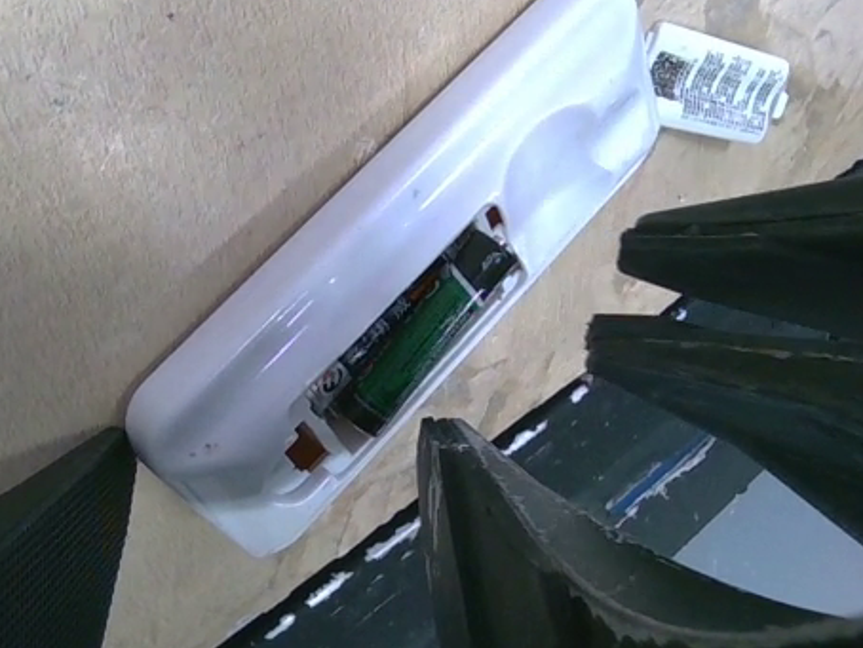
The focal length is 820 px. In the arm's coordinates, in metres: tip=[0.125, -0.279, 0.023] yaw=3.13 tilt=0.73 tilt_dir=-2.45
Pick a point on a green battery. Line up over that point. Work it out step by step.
Green battery: at (479, 263)
Spot straight below the gripper: (284, 431)
Offset right in the picture ≈ 0.039 m
Offset up in the picture ≈ 0.027 m
Picture right, in the arm's axes = (cos(yaw), sin(yaw)) = (cos(3.13), sin(3.13)) = (-1.000, 0.012)
Picture up, in the arm's axes = (-sin(yaw), cos(yaw)) = (-0.012, -1.000)
Move = offset right × picture right + offset up × picture up = 0.039 × (-1.000, 0.012) + 0.027 × (-0.012, -1.000) = (-0.039, -0.027) m
Goal = tip + move = (0.125, -0.279) + (-0.039, -0.027) = (0.086, -0.306) m
Length of the move = √((-0.039)² + (-0.027)²) = 0.047 m
Lined up before the move (within 0.02 m)? 0.047 ≥ 0.02, so no
